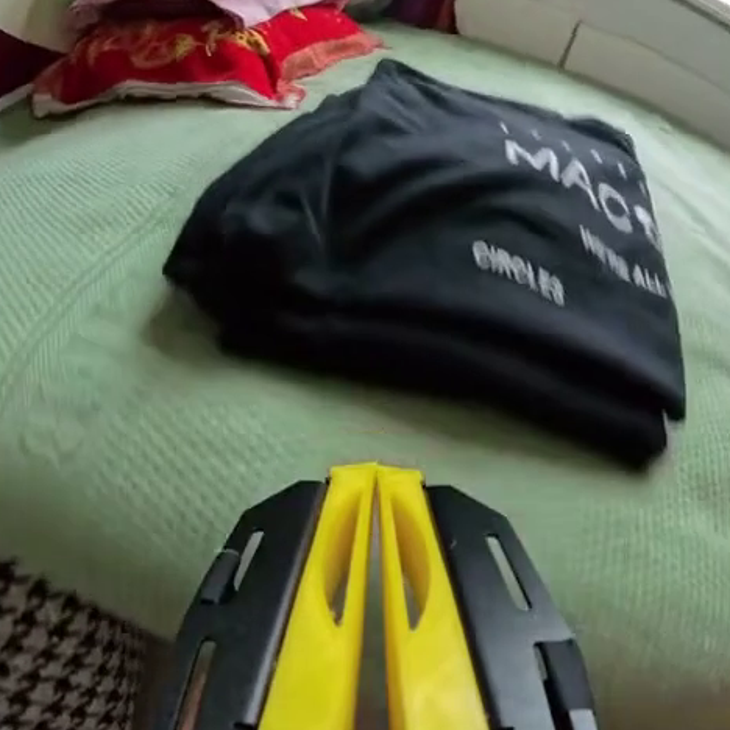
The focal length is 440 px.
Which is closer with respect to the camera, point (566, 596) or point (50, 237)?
point (566, 596)

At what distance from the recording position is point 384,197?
0.299 meters

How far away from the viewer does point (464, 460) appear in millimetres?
230

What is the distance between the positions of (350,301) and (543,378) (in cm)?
11.8

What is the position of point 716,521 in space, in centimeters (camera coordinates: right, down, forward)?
(23.2, 8.6, 21.9)

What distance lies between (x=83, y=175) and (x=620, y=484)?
0.558m

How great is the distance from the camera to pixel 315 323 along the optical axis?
250 millimetres

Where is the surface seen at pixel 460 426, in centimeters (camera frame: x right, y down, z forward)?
(5.4, 3.3, 24.4)

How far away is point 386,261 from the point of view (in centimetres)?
27.3

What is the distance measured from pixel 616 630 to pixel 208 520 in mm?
226

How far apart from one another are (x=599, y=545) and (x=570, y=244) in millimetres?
214

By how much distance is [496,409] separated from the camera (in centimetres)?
25.5

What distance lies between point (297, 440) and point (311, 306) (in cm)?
7.8

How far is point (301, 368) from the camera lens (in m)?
0.259

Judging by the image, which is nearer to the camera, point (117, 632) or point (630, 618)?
point (630, 618)

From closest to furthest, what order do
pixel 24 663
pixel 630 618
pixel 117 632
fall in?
pixel 630 618, pixel 24 663, pixel 117 632

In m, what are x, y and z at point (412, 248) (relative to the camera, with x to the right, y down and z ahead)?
(0.029, -0.073, 0.277)

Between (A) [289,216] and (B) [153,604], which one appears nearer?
(B) [153,604]

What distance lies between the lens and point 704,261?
0.435 metres

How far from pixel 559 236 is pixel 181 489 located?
11.86 inches

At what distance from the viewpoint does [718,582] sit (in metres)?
0.193

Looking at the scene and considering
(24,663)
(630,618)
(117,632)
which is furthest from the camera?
(117,632)

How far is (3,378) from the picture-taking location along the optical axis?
225 mm
